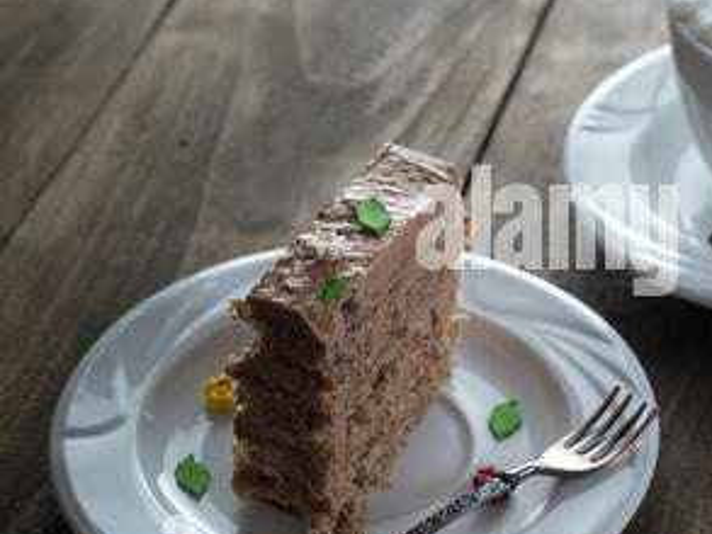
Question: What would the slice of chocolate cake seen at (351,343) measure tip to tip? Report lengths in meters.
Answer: About 0.103 m

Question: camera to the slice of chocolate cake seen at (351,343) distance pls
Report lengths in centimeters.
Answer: About 50.3 cm

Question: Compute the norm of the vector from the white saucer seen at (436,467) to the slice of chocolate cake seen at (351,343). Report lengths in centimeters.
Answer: About 5.5 cm

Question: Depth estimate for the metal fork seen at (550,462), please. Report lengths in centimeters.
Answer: About 51.9 cm

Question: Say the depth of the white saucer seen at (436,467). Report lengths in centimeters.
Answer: About 53.7 cm

